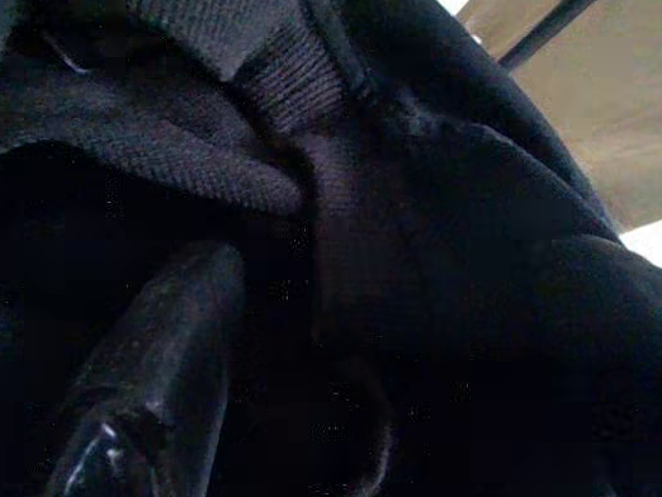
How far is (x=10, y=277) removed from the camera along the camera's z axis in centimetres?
8.1

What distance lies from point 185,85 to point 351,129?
3.3 centimetres

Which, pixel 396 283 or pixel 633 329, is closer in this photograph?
pixel 633 329

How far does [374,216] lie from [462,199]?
0.017 m

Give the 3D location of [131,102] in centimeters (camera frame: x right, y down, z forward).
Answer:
(-3.6, -2.6, 9.0)

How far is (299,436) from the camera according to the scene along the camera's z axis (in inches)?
3.47

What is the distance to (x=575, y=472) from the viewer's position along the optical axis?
7.8 cm

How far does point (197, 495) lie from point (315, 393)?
0.032m

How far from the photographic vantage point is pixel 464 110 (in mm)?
107

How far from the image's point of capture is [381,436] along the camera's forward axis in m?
0.088

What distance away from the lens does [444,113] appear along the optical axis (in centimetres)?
10.6

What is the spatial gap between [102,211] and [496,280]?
0.072 metres

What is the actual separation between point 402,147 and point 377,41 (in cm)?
2.2

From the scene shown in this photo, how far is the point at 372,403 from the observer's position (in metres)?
0.093

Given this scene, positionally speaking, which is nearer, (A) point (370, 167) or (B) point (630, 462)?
(B) point (630, 462)

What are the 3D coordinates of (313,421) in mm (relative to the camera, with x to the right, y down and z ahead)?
(-3, 31, 90)

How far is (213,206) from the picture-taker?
90 mm

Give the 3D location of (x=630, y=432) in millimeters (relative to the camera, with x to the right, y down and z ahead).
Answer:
(39, 24, 68)

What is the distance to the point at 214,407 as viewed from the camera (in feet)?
0.223

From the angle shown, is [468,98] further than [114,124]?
Yes
